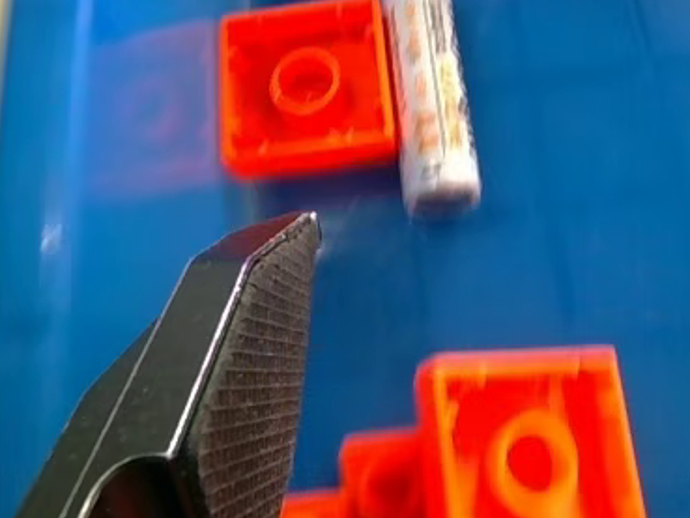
From the lens, the spot at (548, 279) is about 13.9 centimeters away.
From the lens, the spot at (305, 49) is about 14.3 centimeters away.
From the lens, the spot at (434, 302) is about 14.0 centimeters away.
From the lens, the spot at (431, 107) is about 13.7 centimeters away.
From the lens, the spot at (522, 511) is about 10.1 centimeters away.
